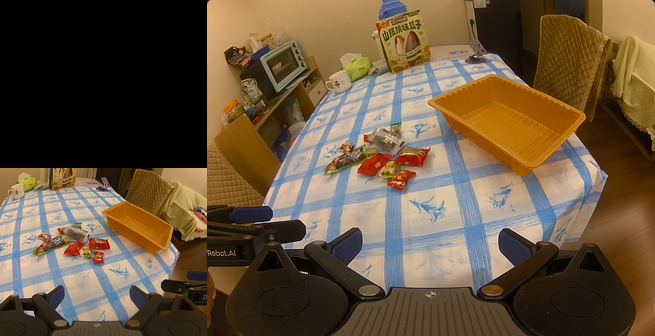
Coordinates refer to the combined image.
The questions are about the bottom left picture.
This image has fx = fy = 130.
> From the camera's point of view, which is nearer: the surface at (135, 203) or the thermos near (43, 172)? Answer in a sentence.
The thermos near (43, 172) is the nearer one.
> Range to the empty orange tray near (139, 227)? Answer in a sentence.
The empty orange tray near (139, 227) sits about 55.9 cm away.
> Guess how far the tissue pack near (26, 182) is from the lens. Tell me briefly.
Roughly 63.8 cm from the viewpoint.
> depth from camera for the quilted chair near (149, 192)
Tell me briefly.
99.6 cm.
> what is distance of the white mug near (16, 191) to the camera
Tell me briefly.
Close to 54.6 cm.
